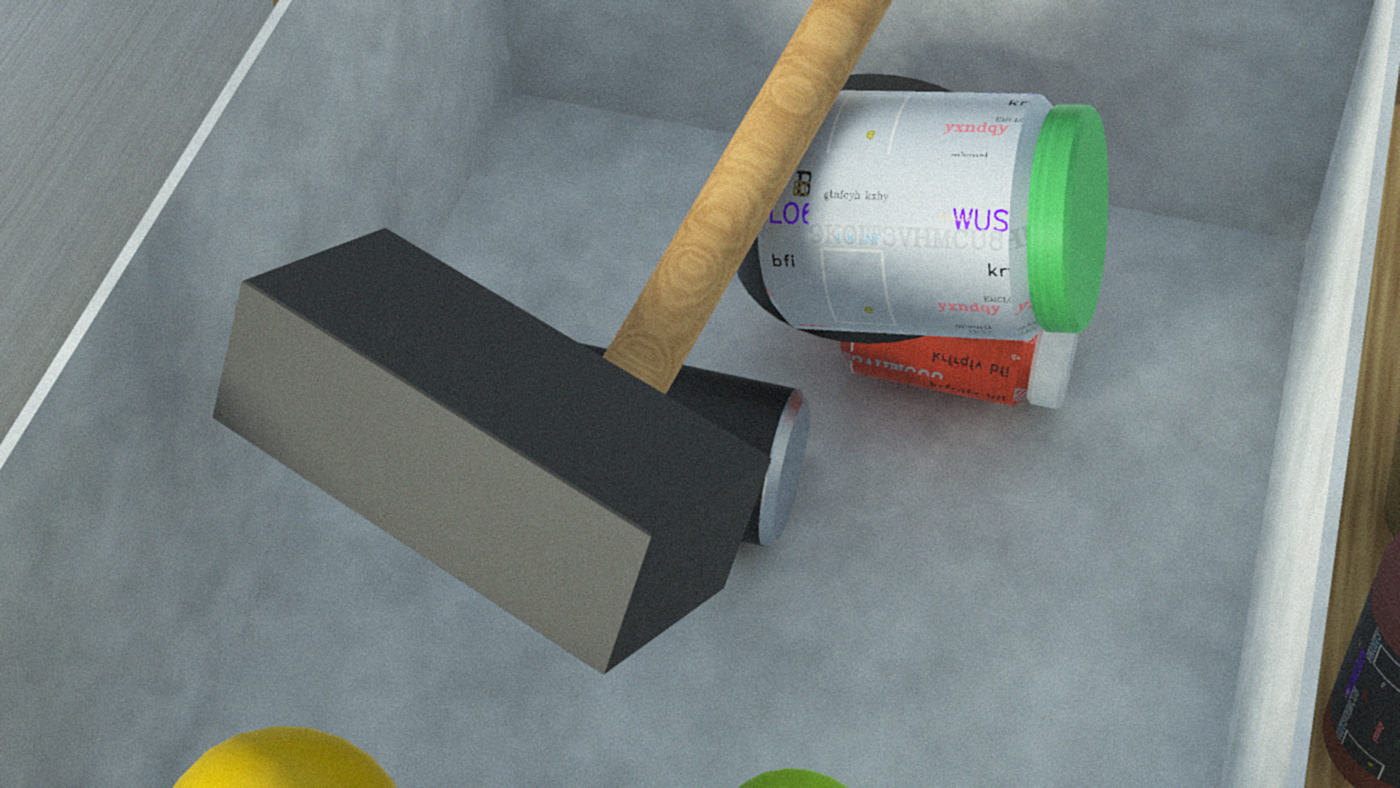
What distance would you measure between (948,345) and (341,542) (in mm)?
268

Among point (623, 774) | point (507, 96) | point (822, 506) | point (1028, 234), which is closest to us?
point (1028, 234)

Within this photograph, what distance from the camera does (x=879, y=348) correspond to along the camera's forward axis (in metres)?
0.941

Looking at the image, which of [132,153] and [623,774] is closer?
[623,774]

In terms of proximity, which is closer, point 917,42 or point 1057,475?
point 1057,475

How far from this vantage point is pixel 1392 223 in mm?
1041

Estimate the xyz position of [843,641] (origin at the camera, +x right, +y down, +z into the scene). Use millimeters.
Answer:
(58, 100, 893)

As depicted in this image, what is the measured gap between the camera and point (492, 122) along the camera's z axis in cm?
108.2

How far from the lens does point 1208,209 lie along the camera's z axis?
1032mm

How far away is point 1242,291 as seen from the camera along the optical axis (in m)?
1.011

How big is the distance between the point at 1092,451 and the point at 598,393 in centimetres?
31.4

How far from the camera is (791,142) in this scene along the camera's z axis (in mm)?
772

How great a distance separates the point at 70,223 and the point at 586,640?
526 mm

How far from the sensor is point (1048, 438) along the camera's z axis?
95.8 cm

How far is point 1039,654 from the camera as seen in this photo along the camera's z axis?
88.7cm

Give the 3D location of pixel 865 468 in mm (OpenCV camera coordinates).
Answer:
(71, 32, 949)

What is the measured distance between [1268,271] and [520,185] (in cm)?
35.3
